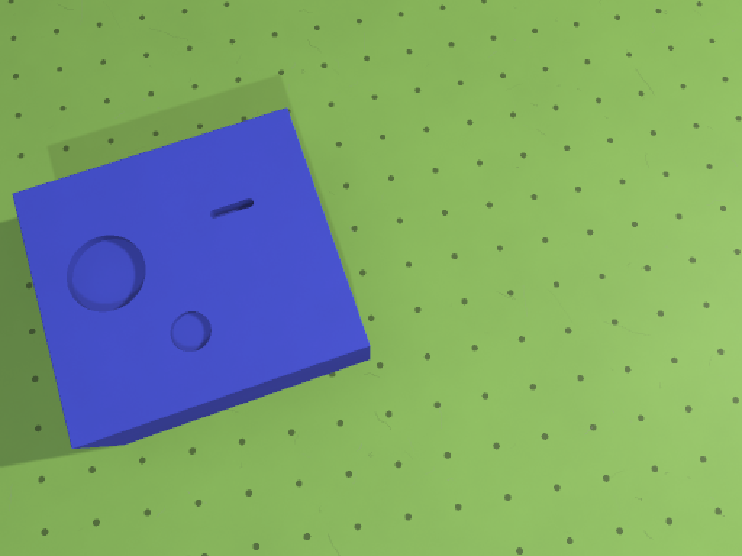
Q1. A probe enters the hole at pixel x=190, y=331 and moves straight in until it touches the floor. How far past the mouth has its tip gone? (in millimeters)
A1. 4

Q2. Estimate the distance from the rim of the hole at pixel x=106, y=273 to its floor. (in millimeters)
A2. 6

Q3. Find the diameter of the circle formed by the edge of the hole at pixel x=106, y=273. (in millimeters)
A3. 37

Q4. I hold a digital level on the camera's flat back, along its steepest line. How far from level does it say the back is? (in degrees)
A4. 13

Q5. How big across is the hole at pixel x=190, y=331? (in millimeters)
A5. 19

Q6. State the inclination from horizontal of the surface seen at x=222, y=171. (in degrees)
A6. 0

